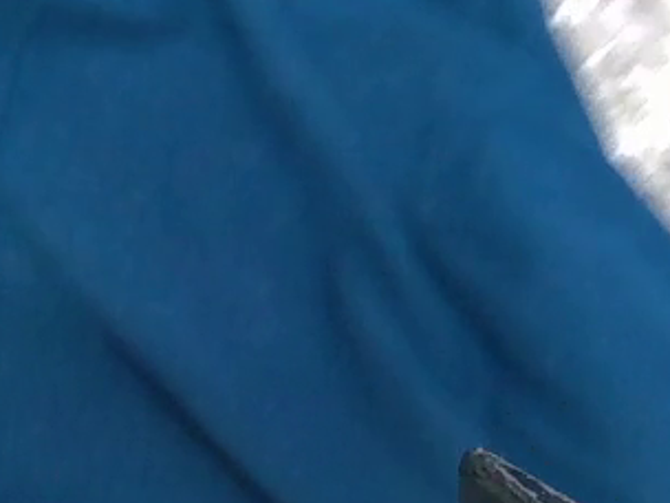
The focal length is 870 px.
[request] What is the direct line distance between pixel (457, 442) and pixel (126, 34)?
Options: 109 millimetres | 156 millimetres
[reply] 156 millimetres
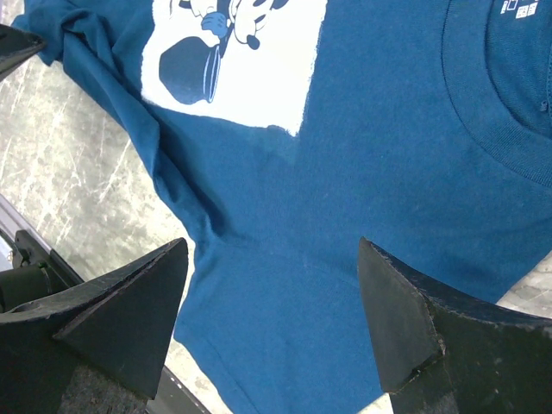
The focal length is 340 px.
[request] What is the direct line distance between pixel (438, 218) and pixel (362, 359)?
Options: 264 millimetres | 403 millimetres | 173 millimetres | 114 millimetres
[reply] 114 millimetres
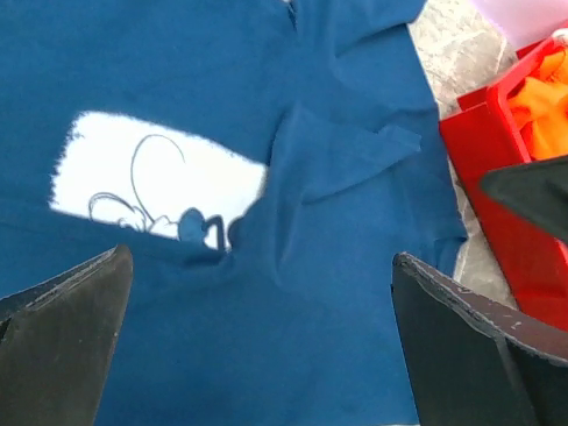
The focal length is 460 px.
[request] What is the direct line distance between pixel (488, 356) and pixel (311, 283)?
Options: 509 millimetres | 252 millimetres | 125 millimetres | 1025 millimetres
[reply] 252 millimetres
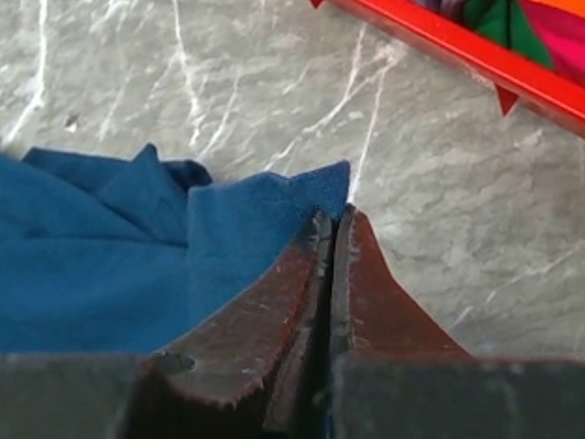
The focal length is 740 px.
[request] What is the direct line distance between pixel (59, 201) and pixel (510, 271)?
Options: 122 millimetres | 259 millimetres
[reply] 259 millimetres
